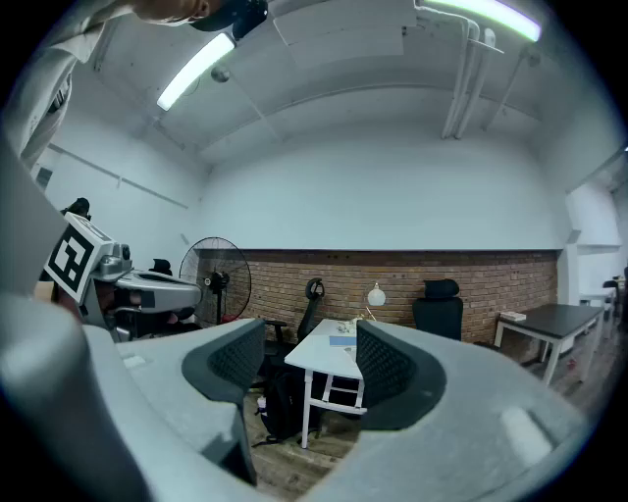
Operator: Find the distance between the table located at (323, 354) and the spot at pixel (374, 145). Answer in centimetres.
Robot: I get 198.7 centimetres.
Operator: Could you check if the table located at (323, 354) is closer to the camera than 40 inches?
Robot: yes
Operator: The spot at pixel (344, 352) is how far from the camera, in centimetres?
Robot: The depth is 73.4 centimetres.
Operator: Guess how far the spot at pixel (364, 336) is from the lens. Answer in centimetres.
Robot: Roughly 8.0 centimetres.
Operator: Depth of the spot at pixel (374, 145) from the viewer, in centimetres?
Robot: Roughly 140.0 centimetres from the viewpoint.
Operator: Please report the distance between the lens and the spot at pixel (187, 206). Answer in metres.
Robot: It's roughly 2.178 metres from the lens.
